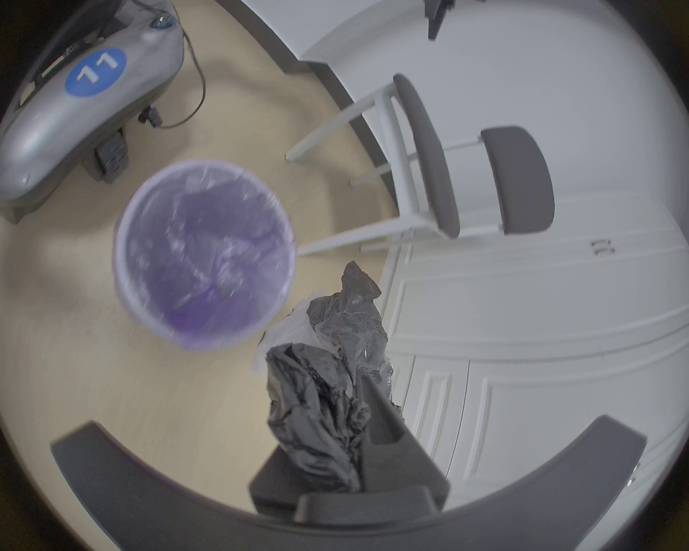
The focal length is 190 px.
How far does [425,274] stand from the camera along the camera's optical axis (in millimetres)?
796

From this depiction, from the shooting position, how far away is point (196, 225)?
0.776 ft

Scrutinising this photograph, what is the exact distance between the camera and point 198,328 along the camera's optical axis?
0.581ft

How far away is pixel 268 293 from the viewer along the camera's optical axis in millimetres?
251

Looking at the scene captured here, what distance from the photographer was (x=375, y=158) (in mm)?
1041

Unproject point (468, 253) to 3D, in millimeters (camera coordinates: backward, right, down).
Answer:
(-728, 548, -97)

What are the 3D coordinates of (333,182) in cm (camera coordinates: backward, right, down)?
(-77.1, -4.7, -41.4)

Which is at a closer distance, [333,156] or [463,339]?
[463,339]

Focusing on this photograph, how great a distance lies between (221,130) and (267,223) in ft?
1.367

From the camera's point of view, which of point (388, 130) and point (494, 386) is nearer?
point (388, 130)

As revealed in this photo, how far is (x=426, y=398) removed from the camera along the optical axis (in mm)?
480

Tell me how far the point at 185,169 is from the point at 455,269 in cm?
87.2

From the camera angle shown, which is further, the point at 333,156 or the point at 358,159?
the point at 358,159

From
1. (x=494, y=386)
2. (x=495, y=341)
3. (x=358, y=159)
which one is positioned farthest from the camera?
(x=358, y=159)

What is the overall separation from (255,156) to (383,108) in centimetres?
39.2

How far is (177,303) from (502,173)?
879mm

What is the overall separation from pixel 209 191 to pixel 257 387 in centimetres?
47.5

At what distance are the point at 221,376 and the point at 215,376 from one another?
0.015 meters

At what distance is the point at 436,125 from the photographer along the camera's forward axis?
770mm

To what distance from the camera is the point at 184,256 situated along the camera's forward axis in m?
0.232

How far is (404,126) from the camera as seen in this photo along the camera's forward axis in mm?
830

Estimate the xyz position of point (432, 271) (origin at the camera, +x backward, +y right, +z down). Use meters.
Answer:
(-0.785, 0.392, -0.019)

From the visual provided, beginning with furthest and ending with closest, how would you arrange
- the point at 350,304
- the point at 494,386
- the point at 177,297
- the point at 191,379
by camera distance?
the point at 494,386 > the point at 191,379 > the point at 177,297 > the point at 350,304
